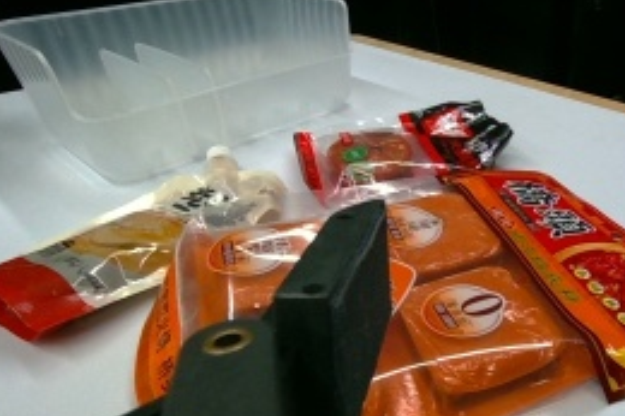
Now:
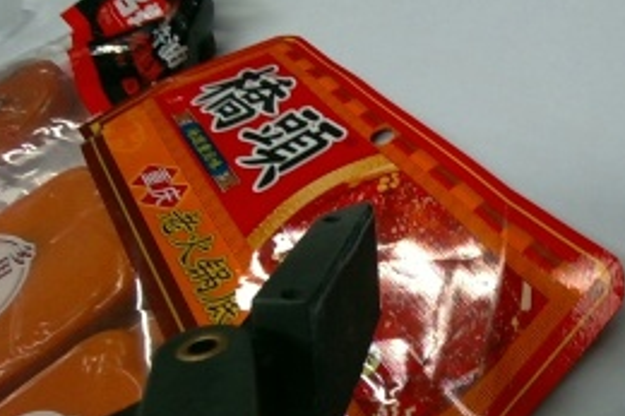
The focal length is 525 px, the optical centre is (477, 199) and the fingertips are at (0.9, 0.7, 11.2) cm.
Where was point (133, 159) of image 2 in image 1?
[483, 201]
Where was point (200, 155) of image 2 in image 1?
[516, 212]
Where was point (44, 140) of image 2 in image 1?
[412, 174]
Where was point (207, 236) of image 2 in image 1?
[532, 247]
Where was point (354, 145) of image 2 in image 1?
[602, 235]
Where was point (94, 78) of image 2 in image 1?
[434, 152]
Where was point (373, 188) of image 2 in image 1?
[618, 256]
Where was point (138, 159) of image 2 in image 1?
[486, 201]
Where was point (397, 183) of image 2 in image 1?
out of view
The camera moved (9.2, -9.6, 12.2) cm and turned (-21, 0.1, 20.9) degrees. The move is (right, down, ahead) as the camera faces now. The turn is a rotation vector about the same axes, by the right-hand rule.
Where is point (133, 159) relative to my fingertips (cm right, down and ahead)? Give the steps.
Same point in image 1: (483, 201)
Lens distortion: small
Corrected for the turn = (483, 201) rotated by (21, -0.1, -20.9) degrees = (446, 2)
Parallax in x = 446 - 133 = 313 px
Pixels from centre = 446 - 477 = -31 px
Depth = (focal length * move right - pixels from centre * move ahead) / parallax = (525 * 9.2 - (-31) * 12.2) / 313 = (4830 - (-378.2)) / 313 = 5208.2 / 313 = 16.6 cm
Right of the camera = (x - centre x) * depth / focal length = (133 - 477) * 16.6 / 525 = -10.9 cm
Down from the camera = (y - centre y) * depth / focal length = (159 - 199) * 16.6 / 525 = -1.3 cm
From the fingertips = (right, down, depth) - fingertips = (-10.9, -1.3, 16.6) - (0.9, 0.7, 11.2) = (-11.8, -2.0, 5.4) cm
Between the fingers? no
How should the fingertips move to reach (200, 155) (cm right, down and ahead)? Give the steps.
Same point in image 1: (516, 212)
Lens distortion: small
Corrected for the turn = (516, 212) rotated by (21, -0.1, -20.9) degrees = (483, 1)
Parallax in x = 483 - 200 = 283 px
Pixels from centre = 483 - 477 = 6 px
Depth = (focal length * move right - pixels from centre * move ahead) / parallax = (525 * 9.2 - 6 * 12.2) / 283 = (4830 - 73.2) / 283 = 4756.8 / 283 = 16.8 cm
Right of the camera = (x - centre x) * depth / focal length = (200 - 477) * 16.8 / 525 = -8.9 cm
Down from the camera = (y - centre y) * depth / focal length = (155 - 199) * 16.8 / 525 = -1.4 cm
From the fingertips = (right, down, depth) - fingertips = (-8.9, -1.4, 16.8) - (0.9, 0.7, 11.2) = (-9.8, -2.1, 5.6) cm
Between the fingers? no
